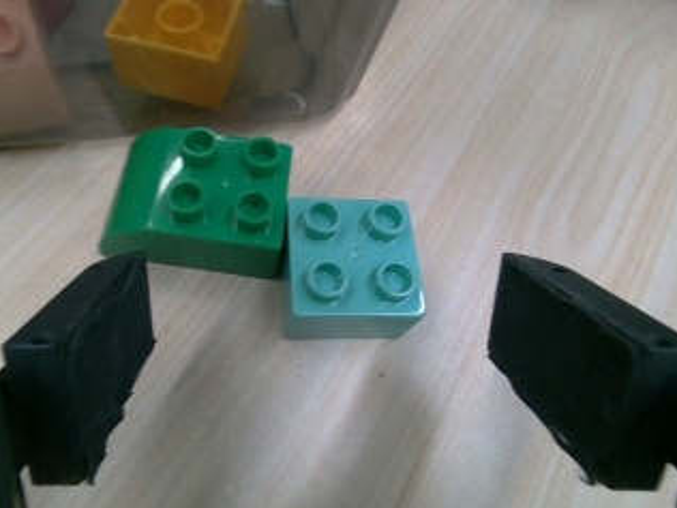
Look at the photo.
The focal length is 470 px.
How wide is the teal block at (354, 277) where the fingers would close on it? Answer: 32 millimetres.
